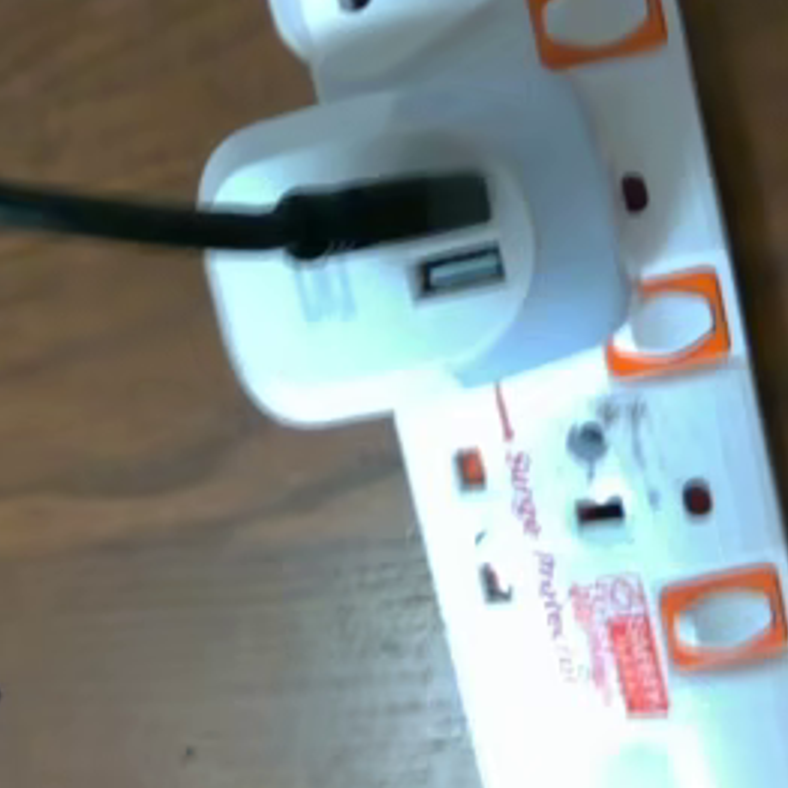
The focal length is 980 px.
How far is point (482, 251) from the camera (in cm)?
14.1
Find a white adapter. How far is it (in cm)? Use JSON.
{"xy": [377, 329], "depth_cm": 14.9}
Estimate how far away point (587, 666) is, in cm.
18.2
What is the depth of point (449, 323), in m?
0.14
